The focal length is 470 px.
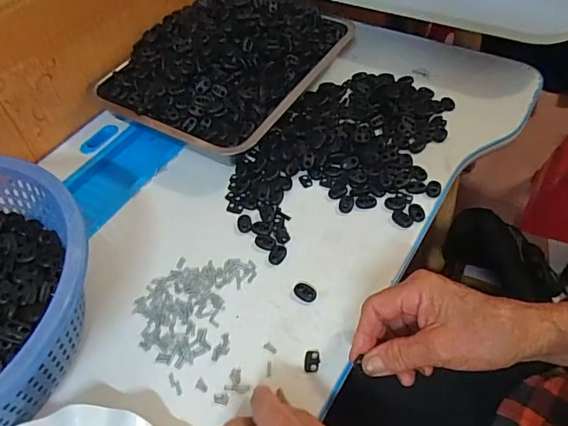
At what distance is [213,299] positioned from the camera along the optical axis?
0.433 meters

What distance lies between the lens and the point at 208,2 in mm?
616

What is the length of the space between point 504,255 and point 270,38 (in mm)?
570

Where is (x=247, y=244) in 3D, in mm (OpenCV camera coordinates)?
(-37, 32, 471)

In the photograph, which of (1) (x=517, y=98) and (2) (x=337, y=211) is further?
(1) (x=517, y=98)

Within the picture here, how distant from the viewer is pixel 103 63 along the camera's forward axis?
61.8 cm

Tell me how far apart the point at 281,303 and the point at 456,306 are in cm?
16.0

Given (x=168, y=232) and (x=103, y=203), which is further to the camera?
(x=103, y=203)

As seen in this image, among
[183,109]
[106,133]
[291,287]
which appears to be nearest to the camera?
[291,287]

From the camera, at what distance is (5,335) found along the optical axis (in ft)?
1.124

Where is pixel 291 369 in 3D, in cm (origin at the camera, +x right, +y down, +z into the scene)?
(0.6, 13.1, 38.8)

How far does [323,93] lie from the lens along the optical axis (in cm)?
61.4

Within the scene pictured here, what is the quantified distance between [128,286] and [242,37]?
1.099ft

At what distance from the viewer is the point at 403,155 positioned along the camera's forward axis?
53.6 cm

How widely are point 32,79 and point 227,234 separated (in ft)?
0.941

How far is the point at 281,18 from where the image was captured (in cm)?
62.2

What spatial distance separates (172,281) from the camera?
0.446 meters

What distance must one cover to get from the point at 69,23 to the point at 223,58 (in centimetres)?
18.1

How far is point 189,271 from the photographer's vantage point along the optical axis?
453mm

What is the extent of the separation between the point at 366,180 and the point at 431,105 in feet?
0.523

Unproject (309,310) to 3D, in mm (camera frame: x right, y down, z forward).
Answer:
(23, 89, 422)

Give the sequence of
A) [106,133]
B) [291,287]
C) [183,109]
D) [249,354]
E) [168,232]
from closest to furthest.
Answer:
[249,354] → [291,287] → [168,232] → [183,109] → [106,133]

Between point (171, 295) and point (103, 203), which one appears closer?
point (171, 295)
